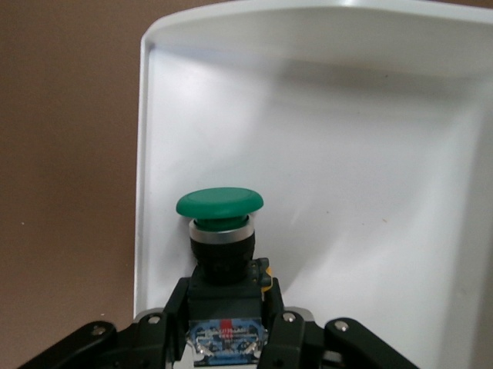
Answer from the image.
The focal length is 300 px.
> is the green cap thinner than 0.7 inches across
Reply YES or NO.
NO
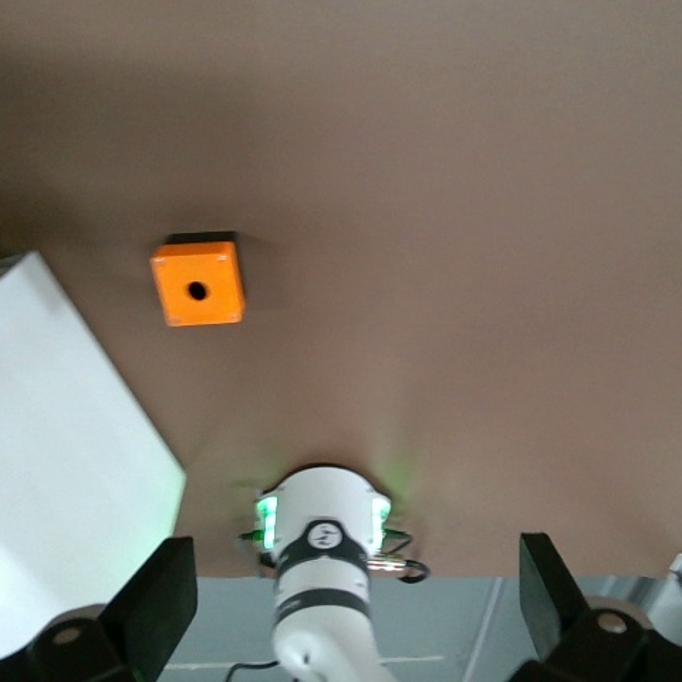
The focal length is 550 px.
> is the orange box thinner than 1.6 inches across
Reply YES or NO.
NO
